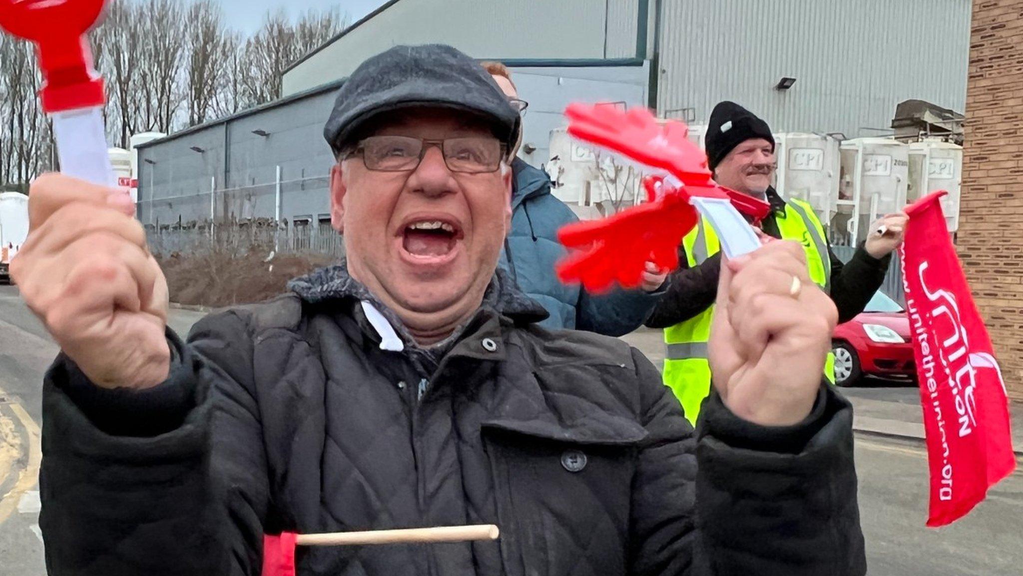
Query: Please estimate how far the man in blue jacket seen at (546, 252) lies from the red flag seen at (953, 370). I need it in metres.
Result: ~1.018 metres
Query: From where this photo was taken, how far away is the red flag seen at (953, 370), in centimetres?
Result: Roughly 338.5 centimetres from the viewpoint.
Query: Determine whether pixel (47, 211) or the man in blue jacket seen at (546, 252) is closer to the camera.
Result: Pixel (47, 211) is closer.
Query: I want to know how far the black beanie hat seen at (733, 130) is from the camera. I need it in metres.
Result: I'd say 3.613 metres.
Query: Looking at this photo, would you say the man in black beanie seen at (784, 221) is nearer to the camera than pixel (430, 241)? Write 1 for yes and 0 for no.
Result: 0
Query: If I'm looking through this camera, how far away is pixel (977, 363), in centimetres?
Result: I'd estimate 337.2 centimetres.
